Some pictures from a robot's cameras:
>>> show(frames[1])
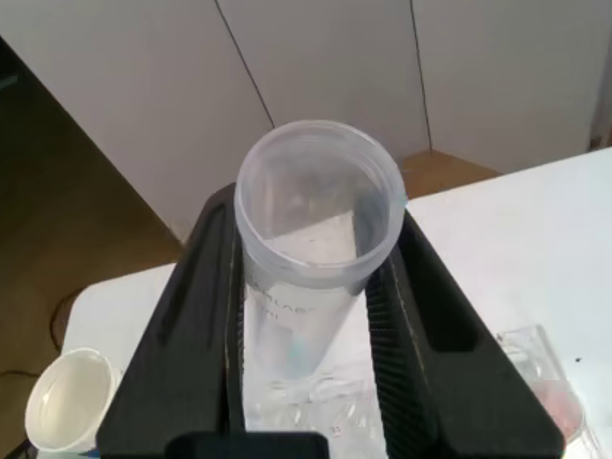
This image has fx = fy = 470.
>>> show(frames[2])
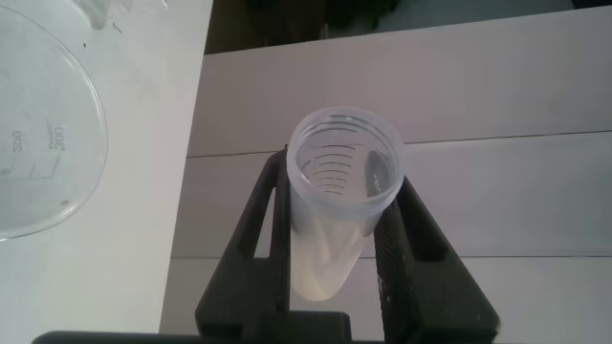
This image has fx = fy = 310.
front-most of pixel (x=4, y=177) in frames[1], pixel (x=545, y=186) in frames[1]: Pixel (x=545, y=186) in frames[1]
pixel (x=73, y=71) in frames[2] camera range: 24.2 cm
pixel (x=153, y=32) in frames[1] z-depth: 97.4 cm
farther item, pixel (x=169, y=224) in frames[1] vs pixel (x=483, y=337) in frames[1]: Pixel (x=169, y=224) in frames[1]
